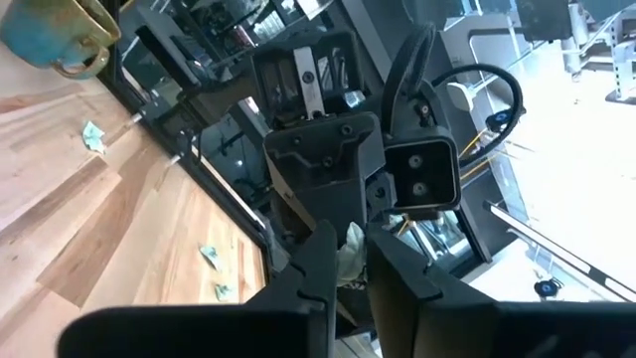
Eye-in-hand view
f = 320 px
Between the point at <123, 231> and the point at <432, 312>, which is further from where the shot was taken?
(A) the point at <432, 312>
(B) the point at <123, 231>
(B)
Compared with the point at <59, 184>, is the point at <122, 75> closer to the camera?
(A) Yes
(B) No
(B)
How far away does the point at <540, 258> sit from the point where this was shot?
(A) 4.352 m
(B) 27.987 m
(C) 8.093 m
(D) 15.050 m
(A)
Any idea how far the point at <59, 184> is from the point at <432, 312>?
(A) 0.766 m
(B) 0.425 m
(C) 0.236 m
(B)
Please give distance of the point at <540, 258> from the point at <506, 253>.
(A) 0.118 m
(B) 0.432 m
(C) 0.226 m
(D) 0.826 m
(B)
